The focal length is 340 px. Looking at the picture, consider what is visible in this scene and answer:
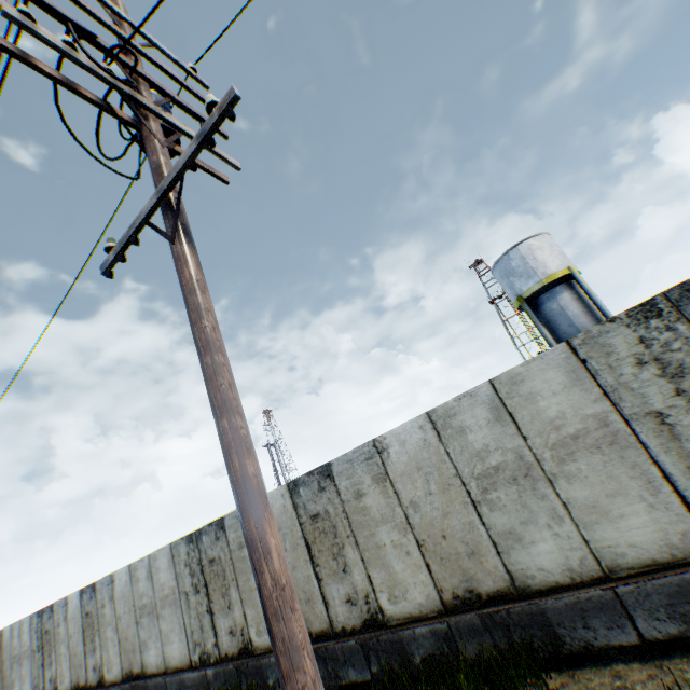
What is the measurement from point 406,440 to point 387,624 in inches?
126

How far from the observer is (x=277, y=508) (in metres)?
7.74

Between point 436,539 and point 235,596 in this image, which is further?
point 235,596

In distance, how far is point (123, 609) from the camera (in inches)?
420

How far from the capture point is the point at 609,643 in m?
4.39

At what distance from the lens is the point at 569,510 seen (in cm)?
481

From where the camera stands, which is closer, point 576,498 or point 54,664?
point 576,498

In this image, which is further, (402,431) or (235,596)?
(235,596)

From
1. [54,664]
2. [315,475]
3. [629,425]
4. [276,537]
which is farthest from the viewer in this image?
[54,664]

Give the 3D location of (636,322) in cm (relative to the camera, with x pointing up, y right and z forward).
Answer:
(30, 393, 465)

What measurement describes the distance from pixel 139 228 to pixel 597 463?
6.26 meters

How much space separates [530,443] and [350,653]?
509 cm

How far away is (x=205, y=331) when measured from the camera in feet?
8.82

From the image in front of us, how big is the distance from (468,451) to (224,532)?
256 inches

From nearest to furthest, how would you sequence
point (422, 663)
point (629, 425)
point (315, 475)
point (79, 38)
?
1. point (79, 38)
2. point (629, 425)
3. point (422, 663)
4. point (315, 475)

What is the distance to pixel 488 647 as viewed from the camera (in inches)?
202

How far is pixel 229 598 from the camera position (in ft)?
27.0

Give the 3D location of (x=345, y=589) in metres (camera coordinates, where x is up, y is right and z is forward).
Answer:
(-4.65, 0.01, 6.57)

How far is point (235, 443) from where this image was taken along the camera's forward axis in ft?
7.72

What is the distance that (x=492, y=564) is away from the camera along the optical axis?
5.26 metres

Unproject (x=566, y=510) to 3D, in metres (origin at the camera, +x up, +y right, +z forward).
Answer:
(-2.32, 3.10, 4.83)

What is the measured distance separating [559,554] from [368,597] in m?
3.41

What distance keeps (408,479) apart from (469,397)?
6.04 ft
